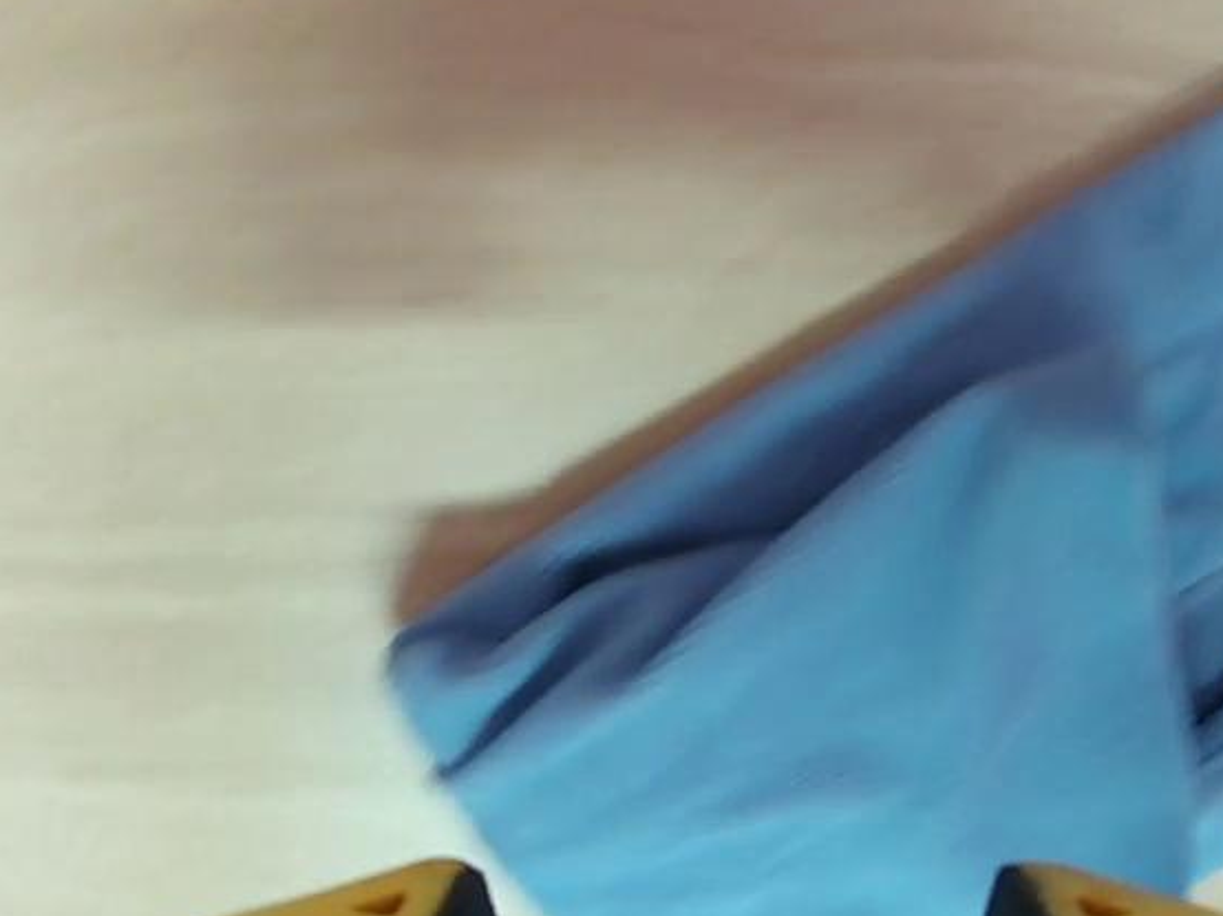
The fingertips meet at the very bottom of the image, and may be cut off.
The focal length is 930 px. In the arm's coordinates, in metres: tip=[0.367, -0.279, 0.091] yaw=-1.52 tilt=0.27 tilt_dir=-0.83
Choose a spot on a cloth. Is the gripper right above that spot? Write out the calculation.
Cloth: pixel (881, 711)
Going straight down, the gripper lands at: (659, 638)
Offset right in the image ≈ 0.042 m
Offset up in the image ≈ -0.022 m
Image right, in the arm's axes = (cos(yaw), sin(yaw)) = (cos(-1.52), sin(-1.52)) = (0.051, -0.999)
Image up, in the arm's axes = (-sin(yaw), cos(yaw)) = (0.999, 0.051)
Move = offset right * image right + offset up * image up = 0.042 * (0.051, -0.999) + (-0.022) * (0.999, 0.051) = (-0.020, -0.043) m
New position = tip + move = (0.367, -0.279) + (-0.020, -0.043) = (0.347, -0.322) m
Length of the move = sqrt((-0.020)^2 + (-0.043)^2) = 0.047 m
Lined up (within 0.02 m)? 0.047 >= 0.02, so no
